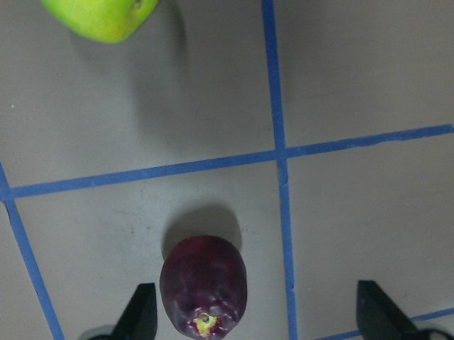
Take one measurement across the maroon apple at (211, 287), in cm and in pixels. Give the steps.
Physical size ≈ 7.1 cm
Opposite edges: (160, 287), (246, 287)
Size in pixels = 246 − 160 = 86 px
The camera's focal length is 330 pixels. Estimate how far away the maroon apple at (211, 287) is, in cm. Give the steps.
Depth = focal length × physical size ÷ size in pixels = 330 × 7.1 ÷ 86 = 27.2 cm
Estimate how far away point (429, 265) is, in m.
0.374
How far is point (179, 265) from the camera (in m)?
0.268
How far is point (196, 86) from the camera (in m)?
0.271
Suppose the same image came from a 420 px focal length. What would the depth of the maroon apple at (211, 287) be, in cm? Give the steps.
Depth = focal length × physical size ÷ size in pixels = 420 × 7.1 ÷ 86 = 34.7 cm
